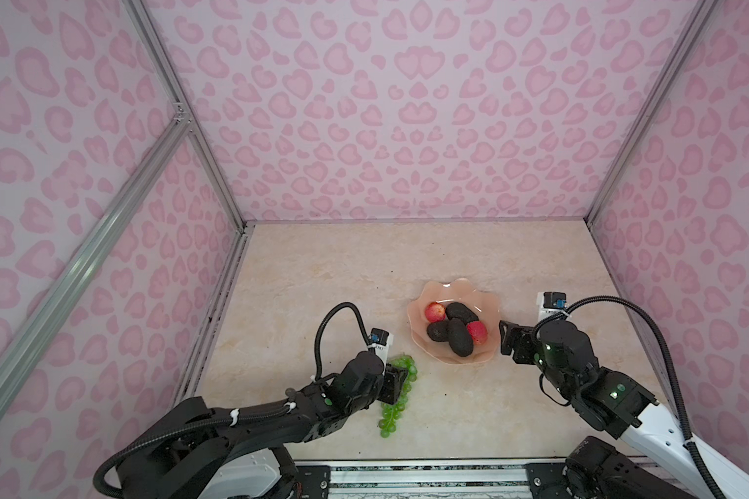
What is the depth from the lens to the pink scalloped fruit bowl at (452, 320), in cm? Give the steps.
Opposite edges: (445, 362), (458, 278)
True size ≈ 23.2 cm
Size in the image = sqrt((458 - 445)^2 + (362 - 278)^2) = 85 px
Focal length ≈ 370 px
Distance = focal length * true size / size in the image = 370 * 23.2 / 85 = 101.0 cm
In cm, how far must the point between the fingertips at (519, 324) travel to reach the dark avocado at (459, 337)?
15.5
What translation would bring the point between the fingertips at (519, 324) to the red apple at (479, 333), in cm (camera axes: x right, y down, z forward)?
-6.0, 4.4, 11.6
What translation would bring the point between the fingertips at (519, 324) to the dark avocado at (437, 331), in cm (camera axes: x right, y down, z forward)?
-15.9, 4.3, 13.2
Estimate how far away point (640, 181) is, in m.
1.033
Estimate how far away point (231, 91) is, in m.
0.930
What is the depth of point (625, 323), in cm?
99.5
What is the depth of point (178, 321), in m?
0.951
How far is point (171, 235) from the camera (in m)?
0.925
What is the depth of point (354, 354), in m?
0.933
